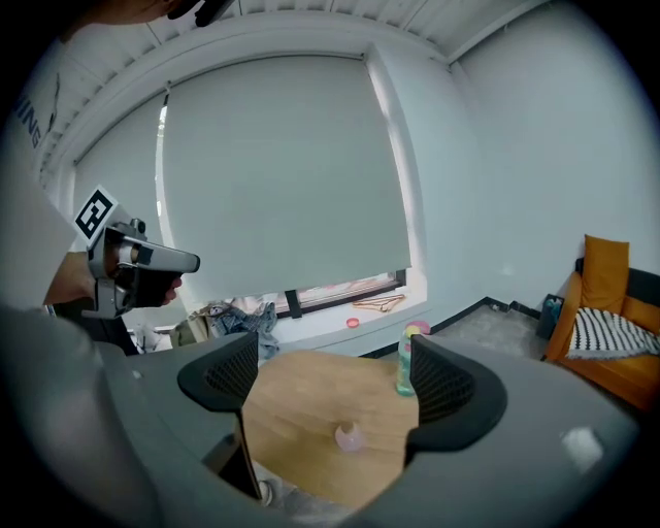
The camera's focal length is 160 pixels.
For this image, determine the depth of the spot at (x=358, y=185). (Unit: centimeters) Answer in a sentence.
From the viewpoint of this photo, the spot at (x=358, y=185) is 95.1 centimetres away.

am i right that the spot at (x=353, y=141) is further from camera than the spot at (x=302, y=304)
No

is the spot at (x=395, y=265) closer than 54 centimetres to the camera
No

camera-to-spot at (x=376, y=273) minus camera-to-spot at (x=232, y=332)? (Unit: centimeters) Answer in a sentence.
The spot at (x=376, y=273) sits deeper in the scene than the spot at (x=232, y=332), by 33.0 centimetres.

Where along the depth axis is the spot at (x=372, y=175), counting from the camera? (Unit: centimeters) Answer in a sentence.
From the lens, the spot at (x=372, y=175) is about 95.5 centimetres away.

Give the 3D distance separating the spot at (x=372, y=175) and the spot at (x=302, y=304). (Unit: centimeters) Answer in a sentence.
The direct distance between the spot at (x=372, y=175) and the spot at (x=302, y=304) works out to 106.3 centimetres.

